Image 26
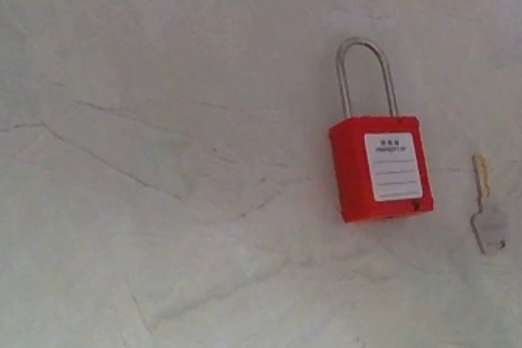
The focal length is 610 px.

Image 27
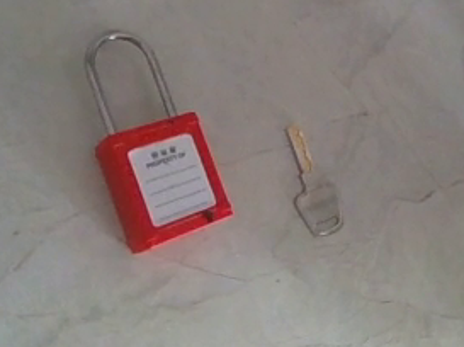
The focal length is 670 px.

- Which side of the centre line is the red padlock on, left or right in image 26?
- Right
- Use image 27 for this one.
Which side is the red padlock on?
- Left
